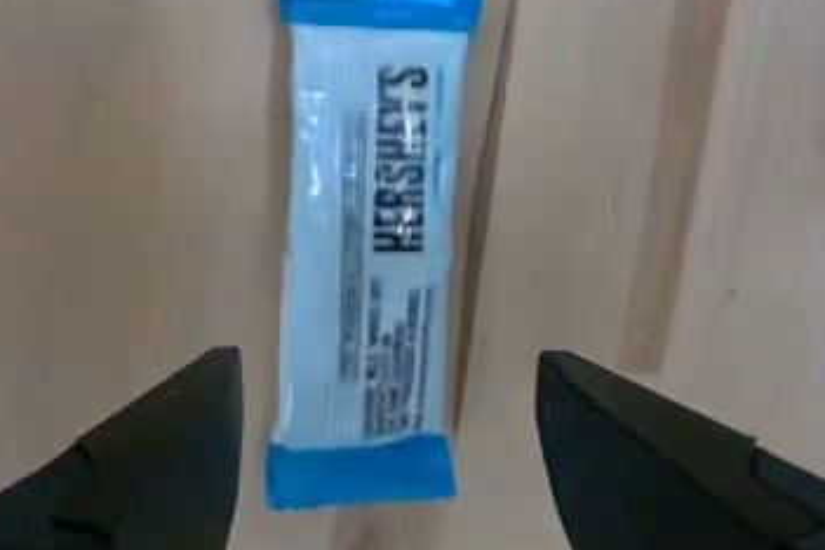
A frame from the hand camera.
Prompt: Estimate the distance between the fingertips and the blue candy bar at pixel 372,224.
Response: Roughly 3.0 centimeters

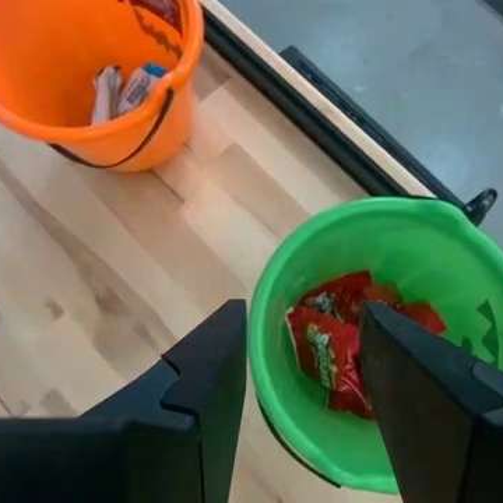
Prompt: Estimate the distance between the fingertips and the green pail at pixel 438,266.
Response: Roughly 23.0 centimeters

